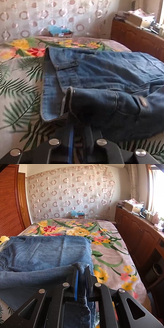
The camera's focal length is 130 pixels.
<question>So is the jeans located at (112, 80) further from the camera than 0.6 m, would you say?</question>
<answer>no</answer>
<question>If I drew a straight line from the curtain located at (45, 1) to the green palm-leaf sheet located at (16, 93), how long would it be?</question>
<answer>roughly 1.841 m</answer>
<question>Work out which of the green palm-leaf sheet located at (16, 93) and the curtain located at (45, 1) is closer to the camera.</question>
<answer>the green palm-leaf sheet</answer>
